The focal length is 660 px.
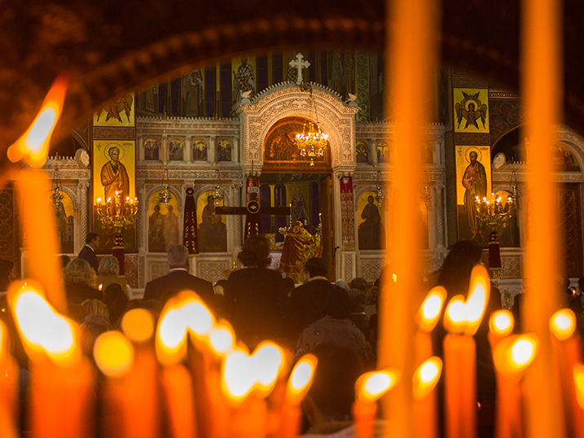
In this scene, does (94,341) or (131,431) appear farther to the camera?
(94,341)

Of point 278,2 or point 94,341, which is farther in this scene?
point 94,341

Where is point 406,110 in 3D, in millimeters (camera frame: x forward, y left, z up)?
(2099, -361, 344)

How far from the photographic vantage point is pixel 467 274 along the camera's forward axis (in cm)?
342

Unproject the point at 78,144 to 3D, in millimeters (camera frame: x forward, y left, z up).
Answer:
(15994, 5157, 1801)

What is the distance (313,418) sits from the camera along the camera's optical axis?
2.68m

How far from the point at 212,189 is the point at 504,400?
13109 mm

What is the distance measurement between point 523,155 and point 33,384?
16.8 meters

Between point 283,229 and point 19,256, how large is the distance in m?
5.91

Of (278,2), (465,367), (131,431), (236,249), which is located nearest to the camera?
(278,2)

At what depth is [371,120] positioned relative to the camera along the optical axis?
20261 millimetres

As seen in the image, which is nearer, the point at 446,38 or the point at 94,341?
the point at 446,38

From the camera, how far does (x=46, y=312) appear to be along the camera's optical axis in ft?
6.69

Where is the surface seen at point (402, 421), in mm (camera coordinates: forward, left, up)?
(2328, -389, -710)

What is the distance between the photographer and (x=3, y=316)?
3.87m

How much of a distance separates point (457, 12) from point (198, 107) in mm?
18525

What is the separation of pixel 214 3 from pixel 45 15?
458mm

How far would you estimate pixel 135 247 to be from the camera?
14712 mm

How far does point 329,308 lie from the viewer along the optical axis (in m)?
3.93

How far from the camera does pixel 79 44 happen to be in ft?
5.94

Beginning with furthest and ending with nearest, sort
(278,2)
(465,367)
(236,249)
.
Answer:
(236,249)
(465,367)
(278,2)

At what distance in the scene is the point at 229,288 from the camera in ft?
14.6

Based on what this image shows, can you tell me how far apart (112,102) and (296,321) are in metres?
3.15
